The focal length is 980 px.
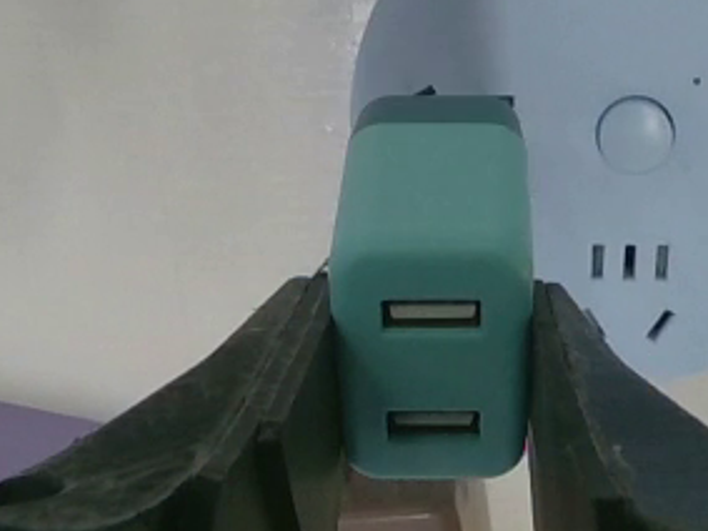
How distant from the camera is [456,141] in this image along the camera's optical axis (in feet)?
0.438

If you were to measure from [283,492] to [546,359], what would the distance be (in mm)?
33

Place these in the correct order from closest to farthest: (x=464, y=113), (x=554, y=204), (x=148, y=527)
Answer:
(x=148, y=527) → (x=464, y=113) → (x=554, y=204)

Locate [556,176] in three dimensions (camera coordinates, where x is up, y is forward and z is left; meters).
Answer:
(0.017, 0.181, -0.038)

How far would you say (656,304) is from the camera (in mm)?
190

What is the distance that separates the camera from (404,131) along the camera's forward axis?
0.448 feet

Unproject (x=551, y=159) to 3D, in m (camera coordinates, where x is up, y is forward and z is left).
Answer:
(0.020, 0.180, -0.037)

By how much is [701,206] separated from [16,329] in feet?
0.549

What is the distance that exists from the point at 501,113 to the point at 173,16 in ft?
0.314

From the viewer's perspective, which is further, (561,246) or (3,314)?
(3,314)

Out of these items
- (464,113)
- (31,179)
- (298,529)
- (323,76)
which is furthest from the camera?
(31,179)

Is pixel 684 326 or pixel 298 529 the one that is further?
pixel 684 326

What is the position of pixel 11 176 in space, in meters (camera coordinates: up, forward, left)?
(0.021, 0.234, 0.078)

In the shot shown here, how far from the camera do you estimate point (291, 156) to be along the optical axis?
220 mm

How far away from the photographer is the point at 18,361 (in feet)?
0.845

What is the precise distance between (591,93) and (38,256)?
0.456 ft

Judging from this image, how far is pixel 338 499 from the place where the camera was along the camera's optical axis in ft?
0.405

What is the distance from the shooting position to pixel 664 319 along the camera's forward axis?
19.2 centimetres

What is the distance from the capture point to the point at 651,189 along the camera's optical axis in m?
0.179

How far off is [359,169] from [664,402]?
0.181 ft

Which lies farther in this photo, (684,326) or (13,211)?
(13,211)

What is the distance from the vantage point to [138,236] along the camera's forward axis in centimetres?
23.6
